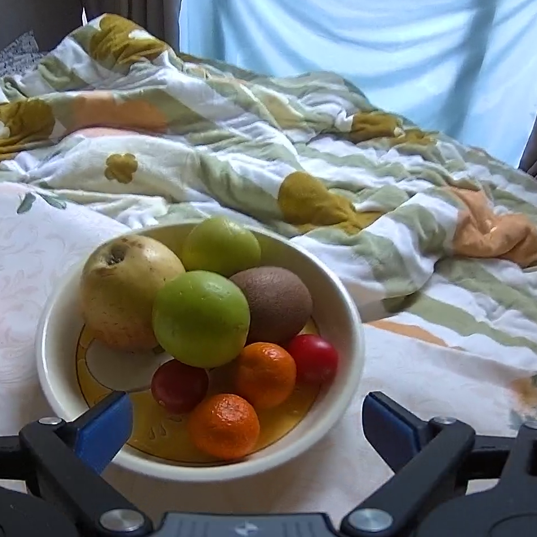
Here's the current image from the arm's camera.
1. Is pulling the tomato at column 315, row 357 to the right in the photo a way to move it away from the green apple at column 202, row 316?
yes
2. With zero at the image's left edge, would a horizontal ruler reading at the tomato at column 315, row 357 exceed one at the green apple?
yes
